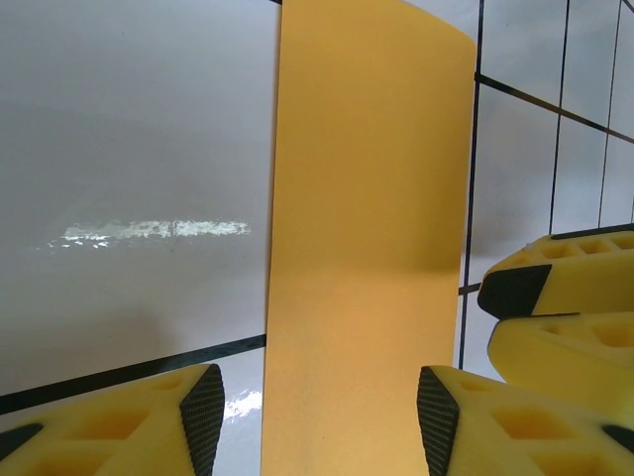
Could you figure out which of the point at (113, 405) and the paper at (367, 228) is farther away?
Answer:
The paper at (367, 228)
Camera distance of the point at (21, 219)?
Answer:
7.8 cm
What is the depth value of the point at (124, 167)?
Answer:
9.0 cm
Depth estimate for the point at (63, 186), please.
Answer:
8.3 cm
